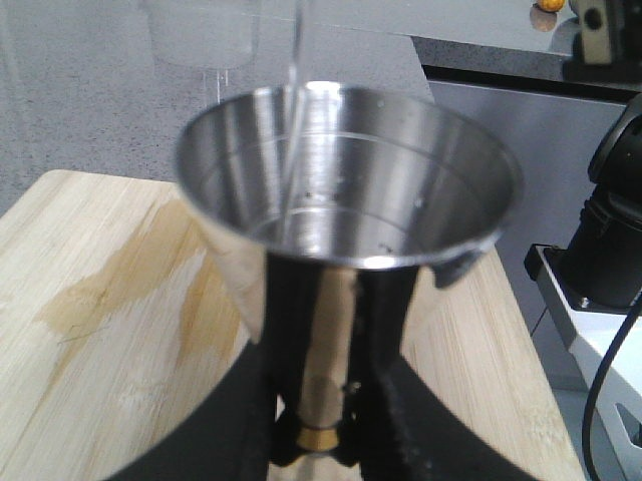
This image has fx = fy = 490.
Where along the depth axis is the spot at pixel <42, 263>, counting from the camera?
About 9.6 inches.

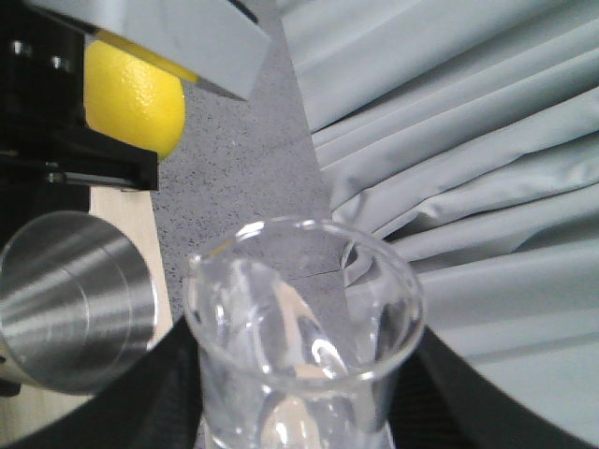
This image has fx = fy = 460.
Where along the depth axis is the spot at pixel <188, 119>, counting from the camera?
About 17.2 inches.

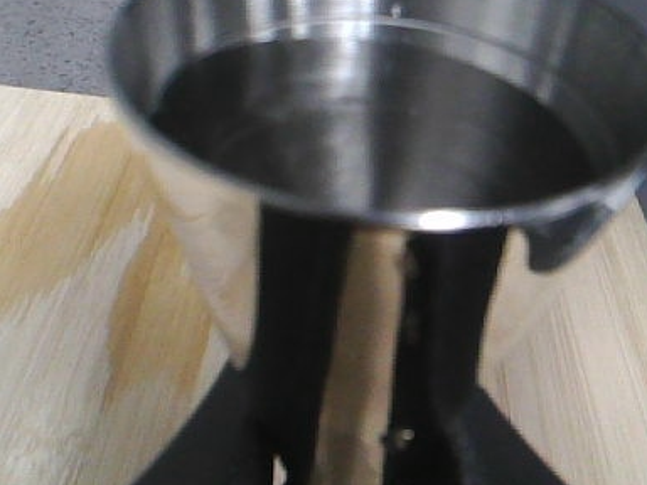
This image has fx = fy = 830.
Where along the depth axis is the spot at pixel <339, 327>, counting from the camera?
About 2.8 inches.

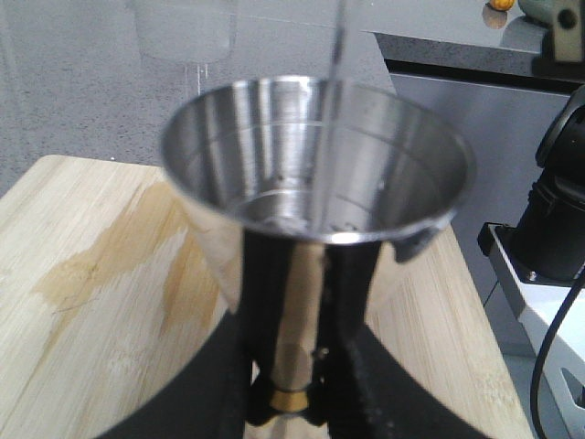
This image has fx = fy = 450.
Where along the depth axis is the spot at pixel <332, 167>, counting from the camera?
About 4.7 inches.

